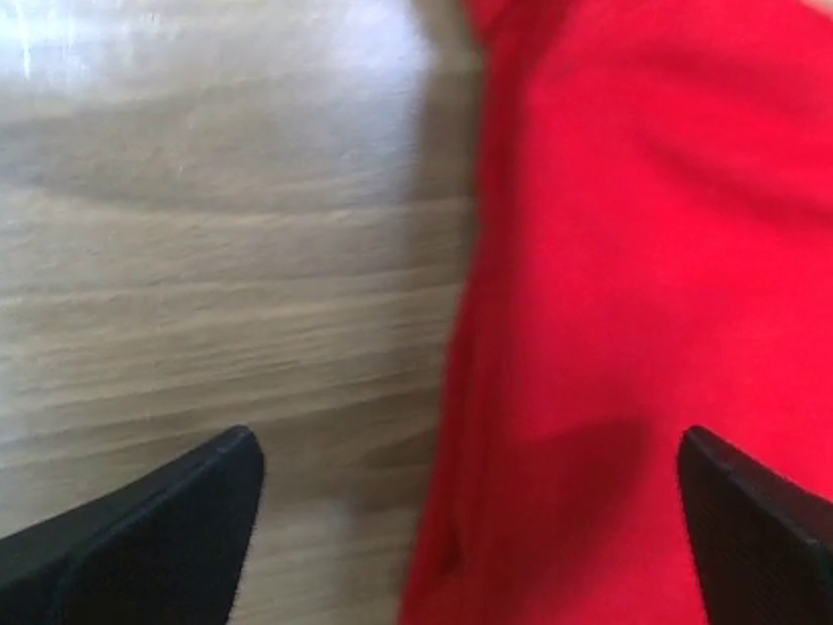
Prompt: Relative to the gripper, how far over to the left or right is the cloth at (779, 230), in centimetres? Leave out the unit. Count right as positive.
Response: +7.0

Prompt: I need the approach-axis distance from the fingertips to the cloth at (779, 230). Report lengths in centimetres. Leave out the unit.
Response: 5.4

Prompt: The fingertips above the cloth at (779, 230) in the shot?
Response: no

